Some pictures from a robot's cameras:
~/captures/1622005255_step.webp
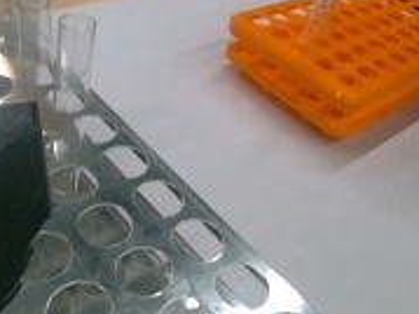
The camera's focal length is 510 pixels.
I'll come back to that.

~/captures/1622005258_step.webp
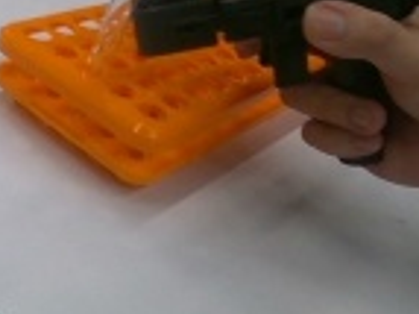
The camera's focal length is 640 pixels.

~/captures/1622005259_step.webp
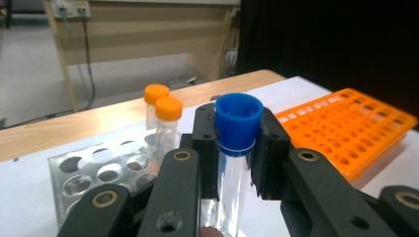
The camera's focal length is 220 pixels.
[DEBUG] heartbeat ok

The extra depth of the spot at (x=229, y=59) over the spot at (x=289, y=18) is 58.5 centimetres.
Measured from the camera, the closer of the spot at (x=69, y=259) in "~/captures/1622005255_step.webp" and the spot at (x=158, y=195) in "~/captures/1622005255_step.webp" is the spot at (x=69, y=259) in "~/captures/1622005255_step.webp".
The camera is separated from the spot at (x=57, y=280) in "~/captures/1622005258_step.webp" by 28.2 centimetres.
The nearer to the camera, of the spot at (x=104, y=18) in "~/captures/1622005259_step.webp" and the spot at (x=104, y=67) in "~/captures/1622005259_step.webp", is the spot at (x=104, y=18) in "~/captures/1622005259_step.webp".
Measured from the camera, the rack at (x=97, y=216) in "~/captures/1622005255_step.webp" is 18.6 centimetres away.
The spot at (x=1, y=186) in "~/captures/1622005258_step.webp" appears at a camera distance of 32.0 centimetres.
